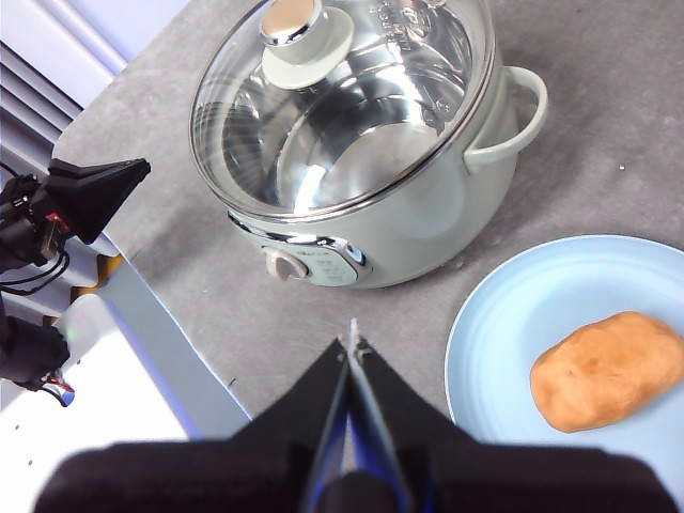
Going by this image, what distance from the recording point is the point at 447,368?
1.126ft

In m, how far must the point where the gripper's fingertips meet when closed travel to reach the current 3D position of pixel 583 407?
0.209

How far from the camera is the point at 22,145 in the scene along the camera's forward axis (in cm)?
126.3

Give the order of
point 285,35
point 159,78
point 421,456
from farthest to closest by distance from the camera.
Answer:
point 159,78 > point 285,35 > point 421,456

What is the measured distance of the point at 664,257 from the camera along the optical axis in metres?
0.326

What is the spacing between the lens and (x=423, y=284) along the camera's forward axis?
40.7cm

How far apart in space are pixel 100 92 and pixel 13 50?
0.570m

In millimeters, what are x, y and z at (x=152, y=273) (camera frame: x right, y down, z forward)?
(-220, 20, 536)

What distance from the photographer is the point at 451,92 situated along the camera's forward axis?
40.4 centimetres

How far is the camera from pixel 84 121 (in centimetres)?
72.7

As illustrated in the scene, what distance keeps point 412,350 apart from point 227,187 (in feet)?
0.633

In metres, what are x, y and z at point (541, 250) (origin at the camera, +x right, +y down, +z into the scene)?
(0.141, -0.003, 0.357)

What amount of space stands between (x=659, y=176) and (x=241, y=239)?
1.249 feet

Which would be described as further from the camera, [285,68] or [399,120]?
[399,120]

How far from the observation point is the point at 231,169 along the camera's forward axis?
39.1 centimetres

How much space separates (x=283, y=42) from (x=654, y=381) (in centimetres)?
29.6

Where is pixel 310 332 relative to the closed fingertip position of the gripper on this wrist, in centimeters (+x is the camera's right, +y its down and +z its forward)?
(-3.6, 4.4, 29.5)

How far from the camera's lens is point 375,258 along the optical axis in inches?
13.67

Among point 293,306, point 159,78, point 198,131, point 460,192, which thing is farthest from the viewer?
point 159,78

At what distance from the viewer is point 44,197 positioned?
40.4 cm

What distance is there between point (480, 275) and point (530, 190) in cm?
8.6

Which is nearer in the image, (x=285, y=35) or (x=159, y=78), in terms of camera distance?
(x=285, y=35)

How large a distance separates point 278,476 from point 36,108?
145.3cm

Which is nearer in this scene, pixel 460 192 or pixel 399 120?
pixel 460 192

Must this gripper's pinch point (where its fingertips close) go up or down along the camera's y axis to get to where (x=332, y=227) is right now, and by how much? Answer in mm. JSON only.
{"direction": "up", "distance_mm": 44}

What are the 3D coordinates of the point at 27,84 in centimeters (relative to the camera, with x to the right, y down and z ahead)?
(-78.1, -41.1, 116.4)

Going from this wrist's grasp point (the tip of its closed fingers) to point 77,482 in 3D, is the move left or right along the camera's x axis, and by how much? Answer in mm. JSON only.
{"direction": "left", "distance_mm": 29}
